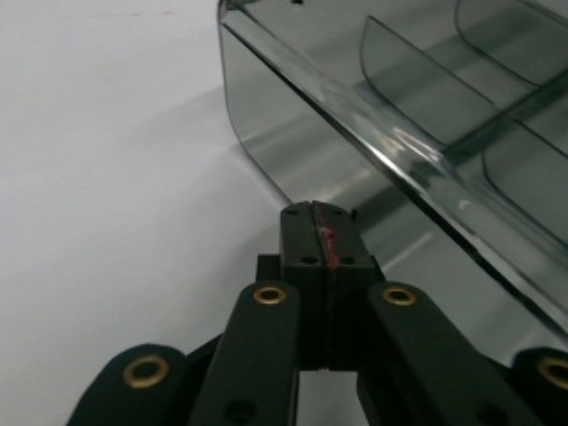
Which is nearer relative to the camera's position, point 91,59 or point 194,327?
point 194,327

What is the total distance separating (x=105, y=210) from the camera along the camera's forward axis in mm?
124

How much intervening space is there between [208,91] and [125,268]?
8.0cm

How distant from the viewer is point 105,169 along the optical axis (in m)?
0.132

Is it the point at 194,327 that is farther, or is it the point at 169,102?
the point at 169,102

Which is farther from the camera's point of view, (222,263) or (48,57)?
(48,57)

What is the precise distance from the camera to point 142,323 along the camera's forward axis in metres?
0.105

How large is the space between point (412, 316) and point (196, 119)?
0.112m

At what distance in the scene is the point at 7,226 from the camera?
4.65 inches

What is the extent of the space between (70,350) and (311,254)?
71 millimetres

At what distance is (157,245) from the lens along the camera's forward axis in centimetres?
11.8

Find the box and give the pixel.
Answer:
(465, 134)

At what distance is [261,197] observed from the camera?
0.427ft

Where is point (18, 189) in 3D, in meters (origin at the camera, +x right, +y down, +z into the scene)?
(-0.089, -0.008, 0.125)

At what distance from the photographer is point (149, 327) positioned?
0.105 metres

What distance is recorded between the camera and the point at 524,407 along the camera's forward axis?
48 mm

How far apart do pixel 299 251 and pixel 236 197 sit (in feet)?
0.174

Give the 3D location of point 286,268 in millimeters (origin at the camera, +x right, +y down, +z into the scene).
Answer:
(0, 11, 77)
